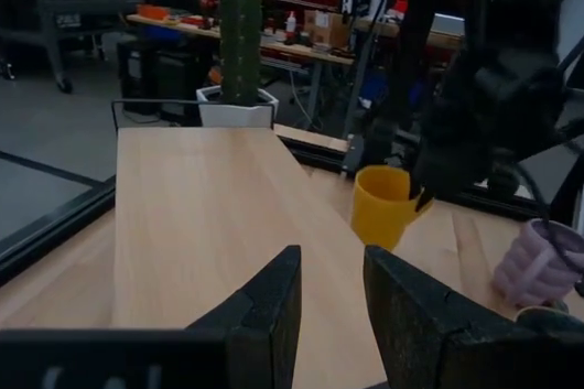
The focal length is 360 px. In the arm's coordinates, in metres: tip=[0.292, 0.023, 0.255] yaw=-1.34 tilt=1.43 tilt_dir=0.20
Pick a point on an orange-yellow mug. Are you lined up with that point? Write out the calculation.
Orange-yellow mug: at (381, 206)
Where the gripper would land if lowered straight down: below the image
Offset right in the image ≈ 0.117 m
Offset up in the image ≈ 0.323 m
Image right, in the arm's axes = (cos(yaw), sin(yaw)) = (cos(-1.34), sin(-1.34)) = (0.229, -0.973)
Image up, in the arm's axes = (-sin(yaw), cos(yaw)) = (0.973, 0.229)
Move = offset right × image right + offset up × image up = 0.117 × (0.229, -0.973) + 0.323 × (0.973, 0.229) = (0.341, -0.040) m
Target = tip + move = (0.292, 0.023) + (0.341, -0.040) = (0.633, -0.017) m
Length of the move = √(0.341² + (-0.040)²) = 0.343 m
Lined up (within 0.02 m)? 0.343 ≥ 0.02, so no
